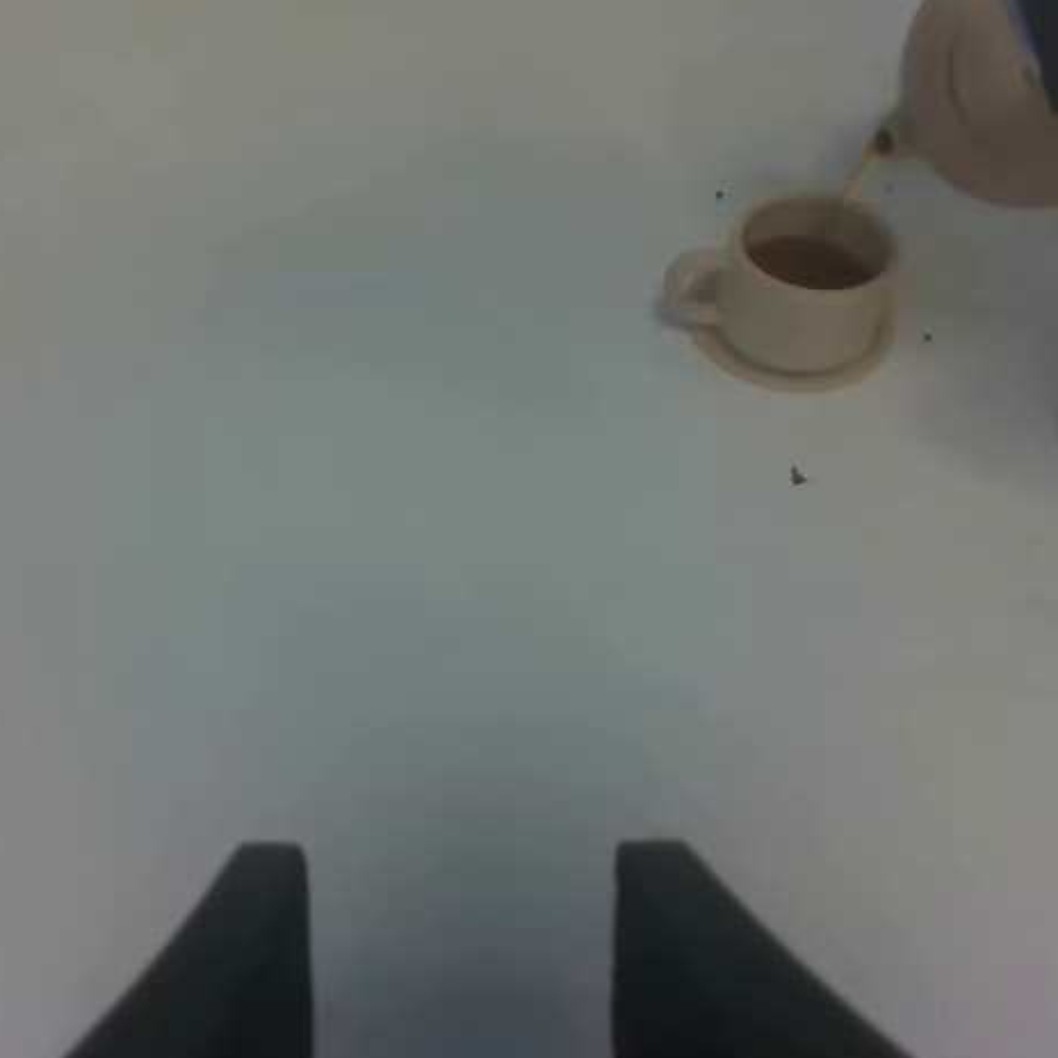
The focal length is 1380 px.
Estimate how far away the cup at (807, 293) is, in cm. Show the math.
Real size ~ 7.3 cm
Edges: (666, 293), (890, 293)
Size in pixels = 890 - 666 = 224 px
Distance = focal length * real size / size in pixels = 1380 * 7.3 / 224 = 45.0 cm
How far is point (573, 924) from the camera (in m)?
0.368
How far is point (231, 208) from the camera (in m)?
0.537
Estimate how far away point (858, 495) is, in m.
0.452
